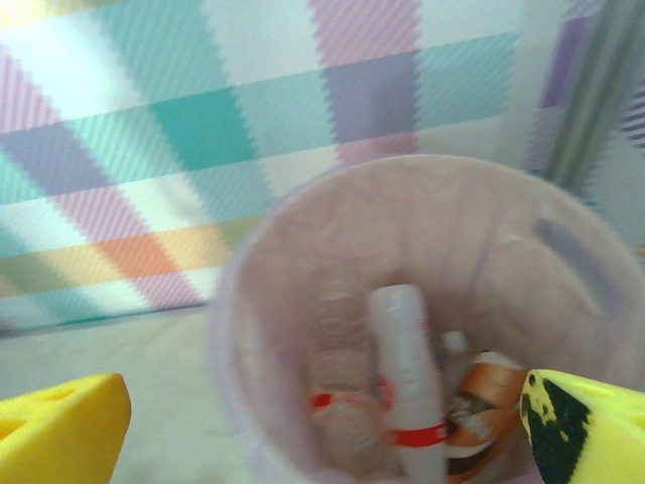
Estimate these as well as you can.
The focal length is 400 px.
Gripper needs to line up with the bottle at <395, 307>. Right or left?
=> right
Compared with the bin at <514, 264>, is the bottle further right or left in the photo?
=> left
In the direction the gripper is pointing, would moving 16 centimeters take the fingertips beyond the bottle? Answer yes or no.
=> No
